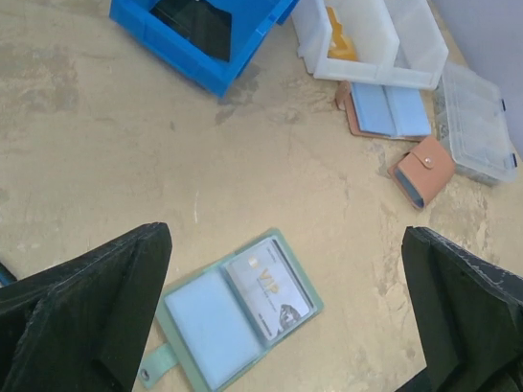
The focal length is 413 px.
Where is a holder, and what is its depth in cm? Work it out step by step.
Pixel: (423, 173)
Endpoints: (407, 154), (441, 190)
Size in pixels = √((441 − 407)² + (190 − 154)²) = 50 px
Actual size ≈ 7.5 cm
Distance = focal length × actual size / size in pixels = 413 × 7.5 / 50 = 62.0 cm
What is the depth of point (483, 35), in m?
0.85
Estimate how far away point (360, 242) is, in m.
0.53
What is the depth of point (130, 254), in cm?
11.4
